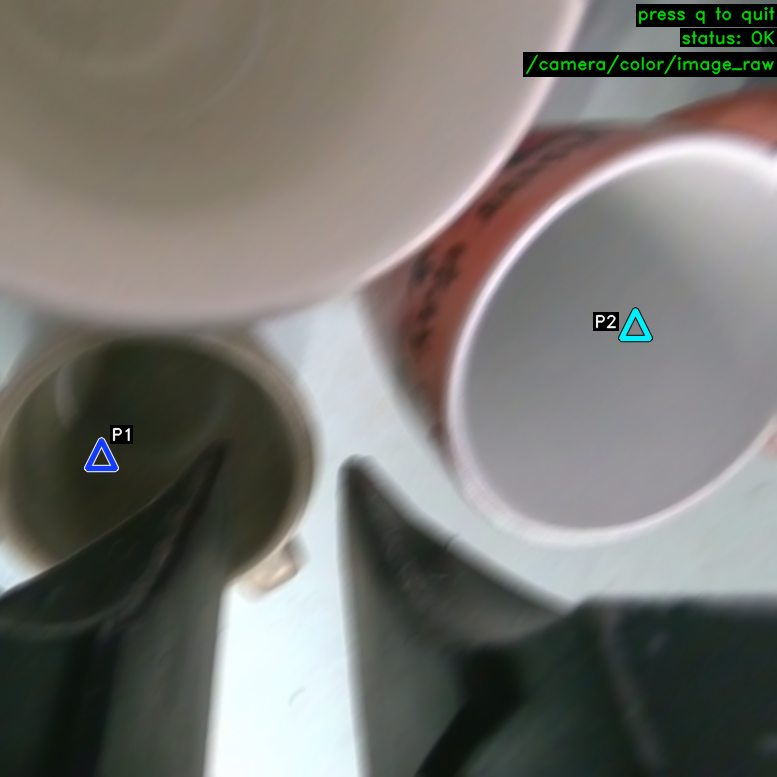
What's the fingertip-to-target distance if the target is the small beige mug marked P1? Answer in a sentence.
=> The separation between the fingertips and the small beige mug marked P1 measures 5.5 cm.
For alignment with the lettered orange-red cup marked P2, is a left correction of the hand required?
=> no
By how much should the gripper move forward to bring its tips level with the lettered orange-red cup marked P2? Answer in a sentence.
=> To be level with the lettered orange-red cup marked P2, the gripper must still advance 2.0 cm.
